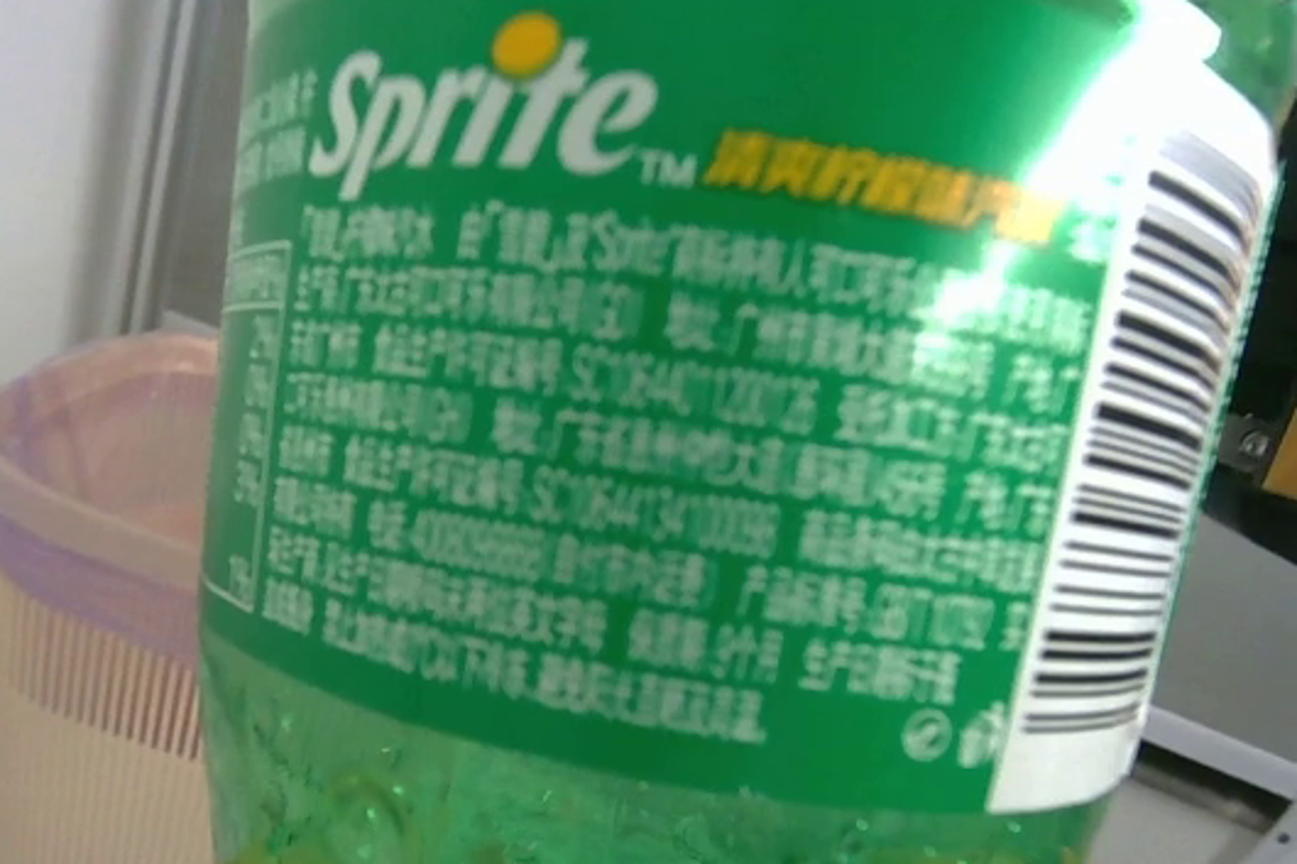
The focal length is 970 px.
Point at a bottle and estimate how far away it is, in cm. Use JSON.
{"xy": [725, 346], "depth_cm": 5.4}
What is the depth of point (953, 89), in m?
0.05
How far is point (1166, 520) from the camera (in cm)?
6.3
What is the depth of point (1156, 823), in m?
0.81
